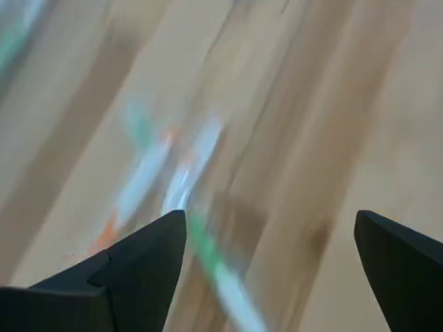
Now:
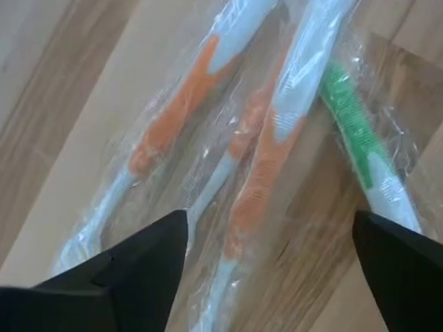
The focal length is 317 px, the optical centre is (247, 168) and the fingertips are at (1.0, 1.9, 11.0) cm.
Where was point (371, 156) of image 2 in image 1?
[217, 267]
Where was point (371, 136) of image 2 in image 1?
[217, 254]
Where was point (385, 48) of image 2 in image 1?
[223, 200]
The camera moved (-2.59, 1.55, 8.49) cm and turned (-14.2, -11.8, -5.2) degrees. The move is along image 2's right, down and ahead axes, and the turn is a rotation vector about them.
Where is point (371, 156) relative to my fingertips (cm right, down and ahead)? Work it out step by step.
Match in image 1: (217, 267)
Lens distortion: small
With the camera's turn undone = (217, 267) rotated by (14.2, 11.8, 5.2) degrees = (278, 185)
Disparity in x = 278 - 371 = -93 px
Pixels from centre = 278 - 247 = 31 px
Depth = (focal length * move right - pixels from centre * move ahead) / disparity = (317 * (-2.59) - 31 * 8.49) / (-93) = (-821.03 - 263.19) / (-93) = -1084.22 / (-93) = 11.7 cm
Right of the camera = (x - centre x) * depth / focal length = (371 - 247) * 11.7 / 317 = 4.6 cm
Down from the camera = (y - centre y) * depth / focal length = (156 - 168) * 11.7 / 317 = -0.4 cm
From the fingertips = (right, down, depth) - fingertips = (4.6, -0.4, 11.7) - (1.0, 1.9, 11.0) = (3.6, -2.3, 0.7) cm
If I closed now, would that point be between the fingertips? no
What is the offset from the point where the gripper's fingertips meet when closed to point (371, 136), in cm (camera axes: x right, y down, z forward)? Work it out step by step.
Match in image 1: (217, 254)
Lens distortion: small
With the camera's turn undone = (217, 254) rotated by (14.2, 11.8, 5.2) degrees = (279, 173)
Disparity in x = 279 - 371 = -92 px
Pixels from centre = 279 - 247 = 32 px
Depth = (focal length * move right - pixels from centre * move ahead) / disparity = (317 * (-2.59) - 32 * 8.49) / (-92) = (-821.03 - 271.68) / (-92) = -1092.71 / (-92) = 11.9 cm
Right of the camera = (x - centre x) * depth / focal length = (371 - 247) * 11.9 / 317 = 4.7 cm
Down from the camera = (y - centre y) * depth / focal length = (136 - 168) * 11.9 / 317 = -1.2 cm
From the fingertips = (right, down, depth) - fingertips = (4.7, -1.2, 11.9) - (1.0, 1.9, 11.0) = (3.7, -3.1, 0.9) cm
If I closed now, would that point be between the fingertips? no
